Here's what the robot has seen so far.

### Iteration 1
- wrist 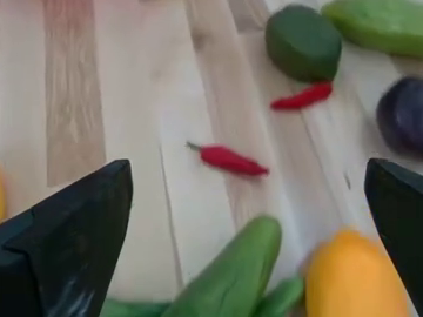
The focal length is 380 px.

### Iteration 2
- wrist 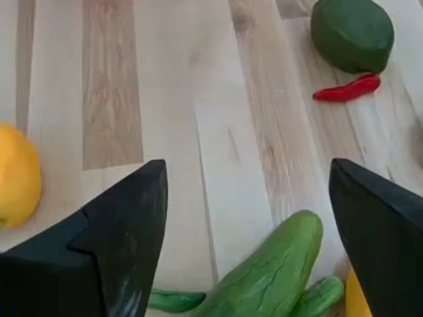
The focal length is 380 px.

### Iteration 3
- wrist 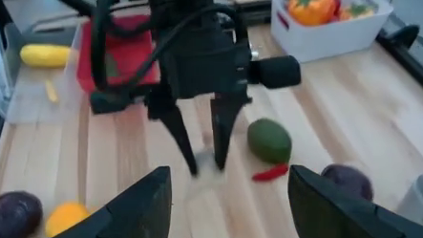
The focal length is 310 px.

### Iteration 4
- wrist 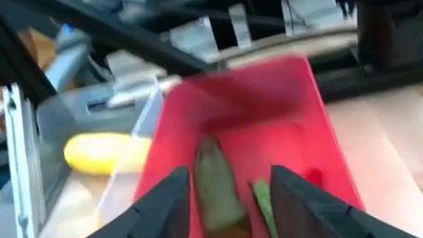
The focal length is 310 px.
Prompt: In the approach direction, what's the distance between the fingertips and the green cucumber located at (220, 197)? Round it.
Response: Roughly 9 cm

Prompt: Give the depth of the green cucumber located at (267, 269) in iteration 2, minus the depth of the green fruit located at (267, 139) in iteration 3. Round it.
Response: -20 cm

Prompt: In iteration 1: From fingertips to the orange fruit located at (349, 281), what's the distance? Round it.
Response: Roughly 15 cm

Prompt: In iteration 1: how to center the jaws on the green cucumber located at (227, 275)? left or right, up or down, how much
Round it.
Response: 0 cm to the left; 12 cm down

